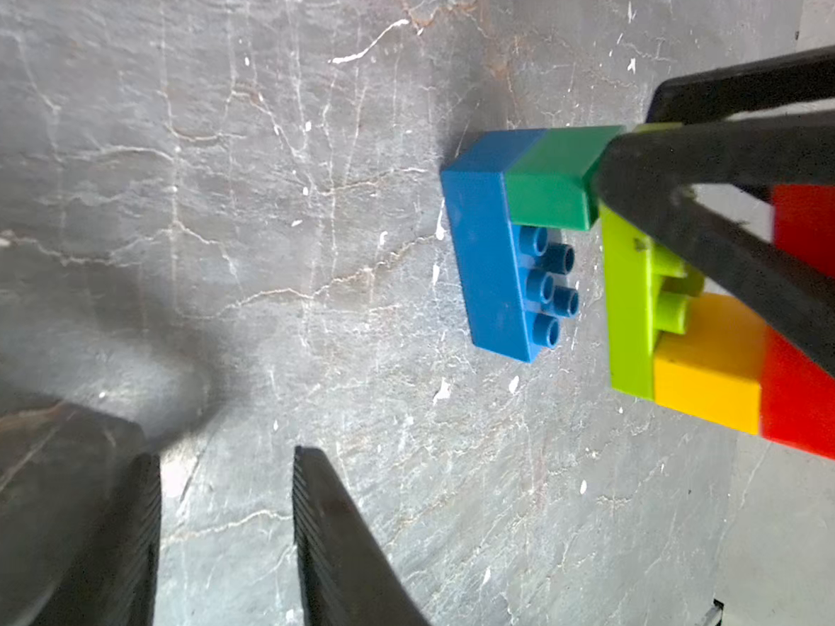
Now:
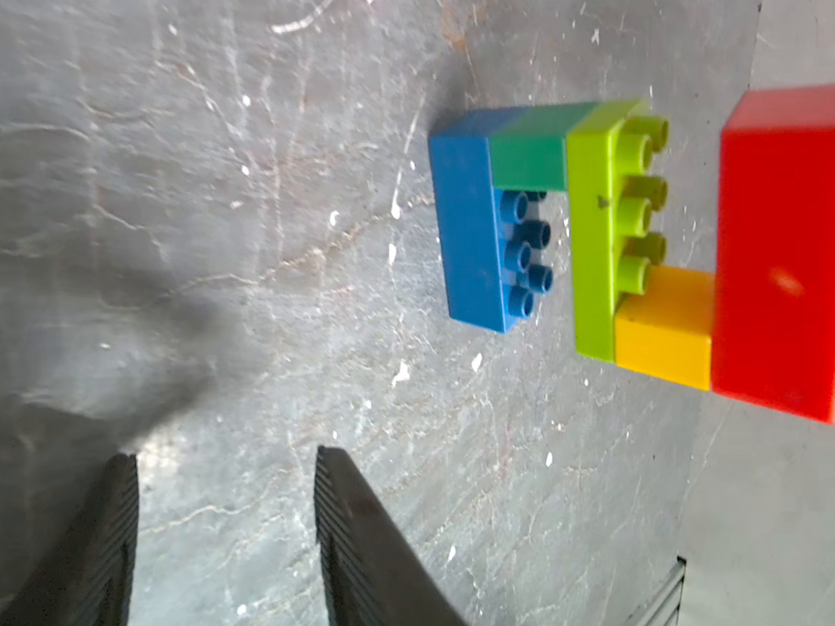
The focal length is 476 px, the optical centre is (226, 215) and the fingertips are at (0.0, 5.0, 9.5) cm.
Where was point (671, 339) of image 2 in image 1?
[714, 384]
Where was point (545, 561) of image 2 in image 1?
[579, 592]
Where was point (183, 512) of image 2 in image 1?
[241, 514]
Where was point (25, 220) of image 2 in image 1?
[118, 233]
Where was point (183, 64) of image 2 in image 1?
[254, 92]
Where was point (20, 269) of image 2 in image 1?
[112, 277]
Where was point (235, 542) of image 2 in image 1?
[286, 547]
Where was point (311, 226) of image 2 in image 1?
[362, 245]
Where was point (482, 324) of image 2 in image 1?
[506, 353]
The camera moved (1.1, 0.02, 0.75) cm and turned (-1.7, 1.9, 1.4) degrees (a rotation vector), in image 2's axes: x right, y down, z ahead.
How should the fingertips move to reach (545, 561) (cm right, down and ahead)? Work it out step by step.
Same point in image 1: (579, 592)
Lens distortion: small
Corrected for the turn = (579, 592) rotated by (1.7, -1.9, -1.4) degrees = (556, 553)
Parallax in x = 556 - 545 = 11 px
Pixels from centre = 556 - 226 = 330 px
Depth = (focal length * move right - pixels from centre * move ahead) / parallax = (476 * 1.1 - 330 * 0.75) / 11 = (523.6 - 247.5) / 11 = 276.1 / 11 = 25.1 cm
Right of the camera: about 16.9 cm
Down from the camera: about 17.1 cm
From the fingertips = (right, down, depth) - fingertips = (16.9, 17.1, 25.1) - (0.0, 5.0, 9.5) = (16.9, 12.1, 15.6) cm
If I closed now, would that point be between the fingertips? no
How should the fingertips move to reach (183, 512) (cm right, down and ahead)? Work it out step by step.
Same point in image 1: (241, 514)
Lens distortion: small
Corrected for the turn = (241, 514) rotated by (1.7, -1.9, -1.4) degrees = (232, 494)
Parallax in x = 232 - 183 = 49 px
Pixels from centre = 232 - 226 = 6 px
Depth = (focal length * move right - pixels from centre * move ahead) / parallax = (476 * 1.1 - 6 * 0.75) / 49 = (523.6 - 4.5) / 49 = 519.1 / 49 = 10.6 cm
Right of the camera: about -1.0 cm
Down from the camera: about 6.2 cm
From the fingertips = (right, down, depth) - fingertips = (-1.0, 6.2, 10.6) - (0.0, 5.0, 9.5) = (-1.0, 1.2, 1.1) cm
If I closed now, would that point be between the fingertips? maybe
